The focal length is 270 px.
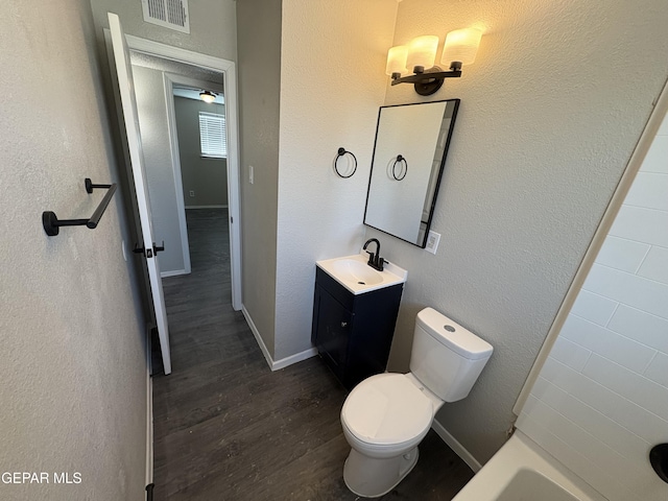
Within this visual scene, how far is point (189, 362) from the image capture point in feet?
6.43

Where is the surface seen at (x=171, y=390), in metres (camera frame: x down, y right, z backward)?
(0.90, -1.04, -1.74)

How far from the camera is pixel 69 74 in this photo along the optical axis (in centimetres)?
85

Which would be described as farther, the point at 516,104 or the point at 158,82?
the point at 158,82

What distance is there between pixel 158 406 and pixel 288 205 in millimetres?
1442

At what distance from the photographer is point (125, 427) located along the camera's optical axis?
97 cm

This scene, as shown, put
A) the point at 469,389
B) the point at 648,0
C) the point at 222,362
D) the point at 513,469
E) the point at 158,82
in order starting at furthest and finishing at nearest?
the point at 158,82 > the point at 222,362 > the point at 469,389 > the point at 513,469 > the point at 648,0

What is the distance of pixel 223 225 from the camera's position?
4.97 m

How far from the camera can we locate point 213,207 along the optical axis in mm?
6195

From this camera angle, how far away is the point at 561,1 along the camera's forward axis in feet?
3.25

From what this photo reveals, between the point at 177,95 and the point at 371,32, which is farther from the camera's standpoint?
the point at 177,95

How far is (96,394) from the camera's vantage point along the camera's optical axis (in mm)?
705

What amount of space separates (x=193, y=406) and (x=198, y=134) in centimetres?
539

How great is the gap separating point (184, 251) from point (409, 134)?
2.71 m

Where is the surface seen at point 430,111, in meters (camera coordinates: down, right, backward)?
(-0.74, 0.51, -1.44)

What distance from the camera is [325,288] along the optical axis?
5.87ft

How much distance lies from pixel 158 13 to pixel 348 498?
2843 mm

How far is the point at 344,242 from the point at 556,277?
1189 millimetres

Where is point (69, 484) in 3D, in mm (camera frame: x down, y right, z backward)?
(430, -485, -497)

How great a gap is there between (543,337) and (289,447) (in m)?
1.37

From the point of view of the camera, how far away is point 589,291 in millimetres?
987

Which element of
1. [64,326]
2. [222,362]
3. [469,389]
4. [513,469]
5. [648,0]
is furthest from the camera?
[222,362]
